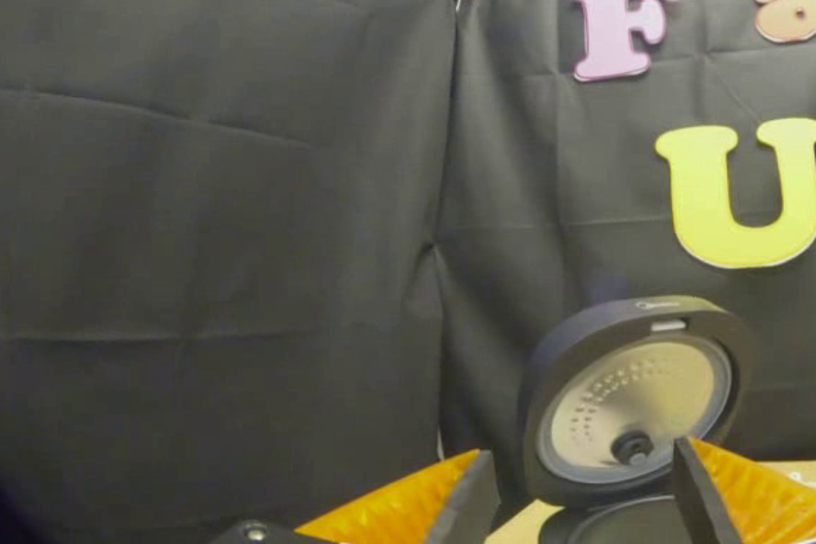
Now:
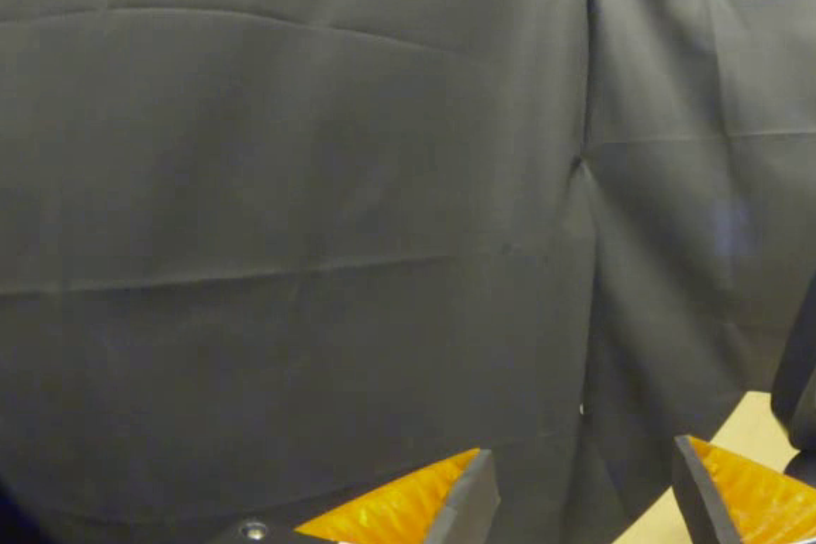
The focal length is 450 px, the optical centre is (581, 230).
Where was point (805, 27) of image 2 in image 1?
[643, 116]
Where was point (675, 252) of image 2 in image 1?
[511, 330]
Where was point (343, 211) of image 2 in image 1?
[217, 289]
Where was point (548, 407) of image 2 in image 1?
[404, 466]
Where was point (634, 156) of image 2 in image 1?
[477, 240]
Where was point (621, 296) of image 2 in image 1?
[467, 368]
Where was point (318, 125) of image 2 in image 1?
[198, 213]
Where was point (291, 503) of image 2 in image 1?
[189, 533]
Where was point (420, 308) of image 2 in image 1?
[281, 375]
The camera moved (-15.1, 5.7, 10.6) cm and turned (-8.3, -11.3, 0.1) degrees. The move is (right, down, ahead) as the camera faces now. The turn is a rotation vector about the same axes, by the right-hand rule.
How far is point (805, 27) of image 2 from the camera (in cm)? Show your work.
Match in image 1: (643, 116)
Lens distortion: too large to triangulate
Estimated depth: about 77.4 cm
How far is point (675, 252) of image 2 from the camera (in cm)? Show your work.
Match in image 1: (511, 330)
Lens distortion: too large to triangulate
Estimated depth: about 89.8 cm
